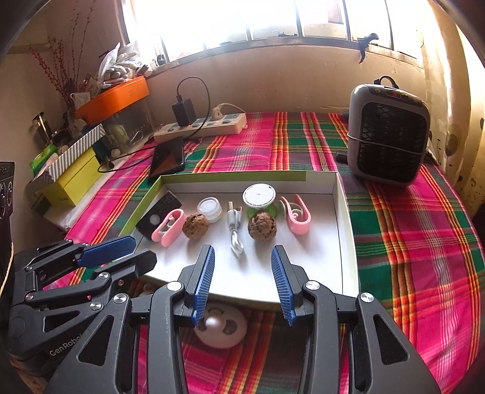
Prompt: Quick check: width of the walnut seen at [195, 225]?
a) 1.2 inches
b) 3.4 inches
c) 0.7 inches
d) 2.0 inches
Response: a) 1.2 inches

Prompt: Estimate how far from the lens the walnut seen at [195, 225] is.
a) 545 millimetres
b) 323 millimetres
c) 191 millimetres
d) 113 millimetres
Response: c) 191 millimetres

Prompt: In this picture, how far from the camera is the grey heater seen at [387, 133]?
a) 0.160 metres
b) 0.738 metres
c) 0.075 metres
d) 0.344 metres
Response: a) 0.160 metres

